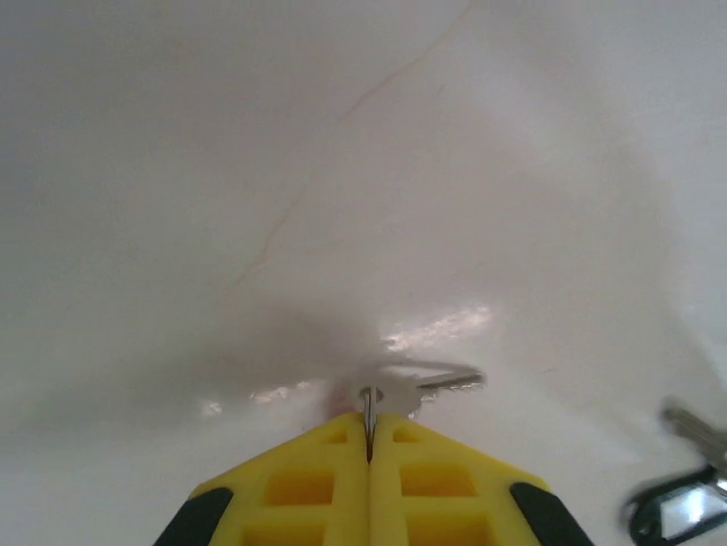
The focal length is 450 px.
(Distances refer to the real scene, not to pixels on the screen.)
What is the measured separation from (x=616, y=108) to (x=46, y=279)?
0.450ft

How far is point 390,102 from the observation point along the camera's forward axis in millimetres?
98

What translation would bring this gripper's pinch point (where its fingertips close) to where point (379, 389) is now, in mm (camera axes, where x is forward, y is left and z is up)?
(22, -3, 5)

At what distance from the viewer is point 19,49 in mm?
82

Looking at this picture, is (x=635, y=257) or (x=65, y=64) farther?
(x=635, y=257)

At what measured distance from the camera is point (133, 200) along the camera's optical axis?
0.305ft

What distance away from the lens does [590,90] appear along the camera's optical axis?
4.20 inches

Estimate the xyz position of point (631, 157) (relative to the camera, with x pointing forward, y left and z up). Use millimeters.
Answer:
(114, -68, 29)

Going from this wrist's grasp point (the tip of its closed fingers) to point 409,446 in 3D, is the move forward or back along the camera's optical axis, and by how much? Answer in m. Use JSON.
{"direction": "back", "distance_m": 0.017}

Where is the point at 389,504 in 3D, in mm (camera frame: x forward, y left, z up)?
(61, -3, -32)

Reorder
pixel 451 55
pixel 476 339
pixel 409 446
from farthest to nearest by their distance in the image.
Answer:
pixel 476 339 → pixel 451 55 → pixel 409 446

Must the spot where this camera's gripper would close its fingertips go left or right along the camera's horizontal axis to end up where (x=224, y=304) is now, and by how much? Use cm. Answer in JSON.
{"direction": "left", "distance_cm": 3.4}

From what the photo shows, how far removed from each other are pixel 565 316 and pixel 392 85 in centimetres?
7.6

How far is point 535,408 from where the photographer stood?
0.423ft

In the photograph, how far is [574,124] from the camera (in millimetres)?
108

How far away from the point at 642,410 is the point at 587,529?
0.045 meters

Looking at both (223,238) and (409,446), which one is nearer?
(409,446)

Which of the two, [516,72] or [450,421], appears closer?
[516,72]

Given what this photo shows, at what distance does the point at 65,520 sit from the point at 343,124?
4.58 inches

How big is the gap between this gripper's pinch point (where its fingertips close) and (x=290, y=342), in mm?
30

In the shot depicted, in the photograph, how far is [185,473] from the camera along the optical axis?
11.2 centimetres

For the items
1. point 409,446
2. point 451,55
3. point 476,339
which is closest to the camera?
point 409,446

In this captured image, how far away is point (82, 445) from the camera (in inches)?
4.11

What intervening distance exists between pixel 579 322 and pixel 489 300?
29 mm

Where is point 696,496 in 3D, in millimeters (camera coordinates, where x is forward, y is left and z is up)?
(150, -113, -76)

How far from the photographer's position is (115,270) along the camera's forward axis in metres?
0.096

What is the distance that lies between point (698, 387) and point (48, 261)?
18.2 cm
